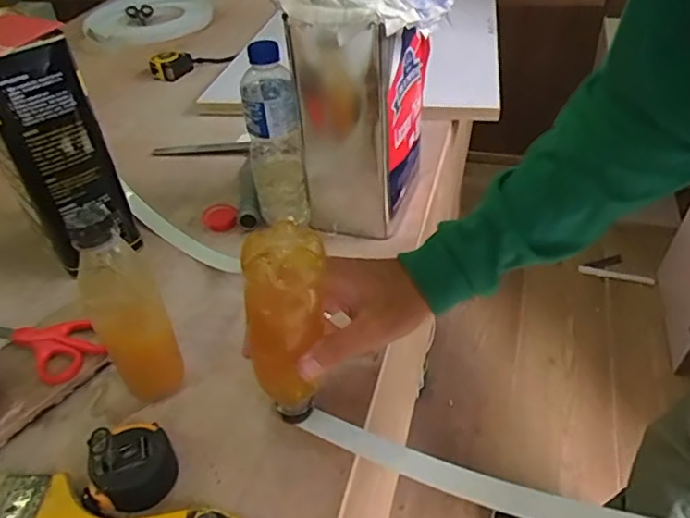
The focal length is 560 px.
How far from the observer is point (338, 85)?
2.405 ft

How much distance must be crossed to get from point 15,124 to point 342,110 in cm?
38.6

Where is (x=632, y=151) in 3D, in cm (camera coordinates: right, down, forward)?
(18.4, -6.9, 35.8)

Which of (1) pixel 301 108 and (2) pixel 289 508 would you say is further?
(1) pixel 301 108

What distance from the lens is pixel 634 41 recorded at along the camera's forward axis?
0.329 metres

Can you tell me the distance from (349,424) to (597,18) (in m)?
1.479

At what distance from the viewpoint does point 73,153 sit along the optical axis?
0.540 m

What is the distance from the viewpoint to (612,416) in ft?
3.698

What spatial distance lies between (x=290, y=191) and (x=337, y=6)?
0.216 metres

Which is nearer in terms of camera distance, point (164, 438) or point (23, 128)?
point (164, 438)

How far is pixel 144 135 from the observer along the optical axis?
84.9cm

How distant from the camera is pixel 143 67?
40.78 inches

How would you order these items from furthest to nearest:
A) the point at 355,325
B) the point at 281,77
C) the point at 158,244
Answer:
the point at 158,244
the point at 281,77
the point at 355,325

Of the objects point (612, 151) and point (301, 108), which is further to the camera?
point (301, 108)

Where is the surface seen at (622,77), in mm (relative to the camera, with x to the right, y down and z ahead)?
(169, -111, 341)

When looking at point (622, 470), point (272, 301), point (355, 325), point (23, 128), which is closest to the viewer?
point (272, 301)

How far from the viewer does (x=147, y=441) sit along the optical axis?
1.337 ft

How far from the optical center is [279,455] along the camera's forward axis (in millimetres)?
425

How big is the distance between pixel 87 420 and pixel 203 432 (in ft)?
0.344

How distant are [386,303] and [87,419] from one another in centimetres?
27.9

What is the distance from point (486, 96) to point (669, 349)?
2.272 feet

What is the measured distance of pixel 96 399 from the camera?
485mm

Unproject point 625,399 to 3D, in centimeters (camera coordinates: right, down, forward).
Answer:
(58.2, 29.0, 115.8)
